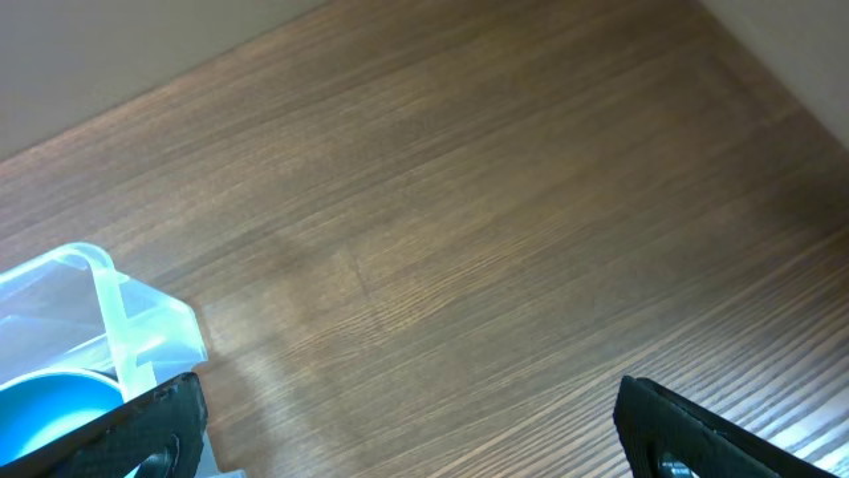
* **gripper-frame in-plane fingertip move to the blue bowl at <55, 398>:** 30.5 cm to the left and 19.8 cm down
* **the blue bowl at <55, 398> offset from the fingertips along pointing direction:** 19.2 cm
